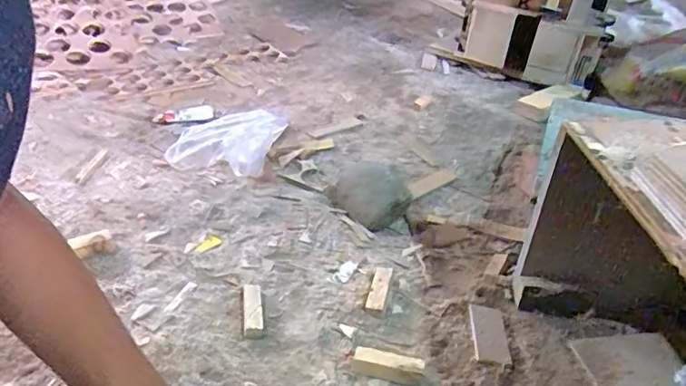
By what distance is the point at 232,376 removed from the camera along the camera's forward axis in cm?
54.1

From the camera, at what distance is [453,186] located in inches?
36.57

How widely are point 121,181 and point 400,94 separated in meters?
0.641

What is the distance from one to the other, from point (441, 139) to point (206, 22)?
85.6 cm

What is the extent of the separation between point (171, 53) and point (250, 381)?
41.17 inches

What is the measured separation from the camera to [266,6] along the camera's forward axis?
1741 millimetres

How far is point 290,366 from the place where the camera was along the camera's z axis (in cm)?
56.5

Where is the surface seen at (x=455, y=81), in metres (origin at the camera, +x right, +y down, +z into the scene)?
(0.270, -0.270, 1.246)

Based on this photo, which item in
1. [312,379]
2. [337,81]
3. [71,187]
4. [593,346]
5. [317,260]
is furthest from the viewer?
[337,81]

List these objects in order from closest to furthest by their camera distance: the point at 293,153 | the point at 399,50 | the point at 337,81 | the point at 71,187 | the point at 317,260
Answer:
the point at 317,260
the point at 71,187
the point at 293,153
the point at 337,81
the point at 399,50

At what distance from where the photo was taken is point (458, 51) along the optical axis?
1.291 metres

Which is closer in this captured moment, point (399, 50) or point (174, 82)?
point (174, 82)

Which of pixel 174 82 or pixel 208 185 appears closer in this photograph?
pixel 208 185

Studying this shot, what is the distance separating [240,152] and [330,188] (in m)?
0.164

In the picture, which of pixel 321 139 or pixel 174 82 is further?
pixel 174 82

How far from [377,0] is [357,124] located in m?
1.030

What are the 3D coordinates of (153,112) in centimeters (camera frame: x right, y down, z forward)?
(-39.1, -16.6, 107.1)

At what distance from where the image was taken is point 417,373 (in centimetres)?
54.9

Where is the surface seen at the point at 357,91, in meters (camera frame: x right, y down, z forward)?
(0.034, -0.234, 1.187)

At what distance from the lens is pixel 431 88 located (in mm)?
1231

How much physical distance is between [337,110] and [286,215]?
0.393 metres

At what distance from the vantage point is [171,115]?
1.042 meters

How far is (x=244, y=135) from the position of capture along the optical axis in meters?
0.844
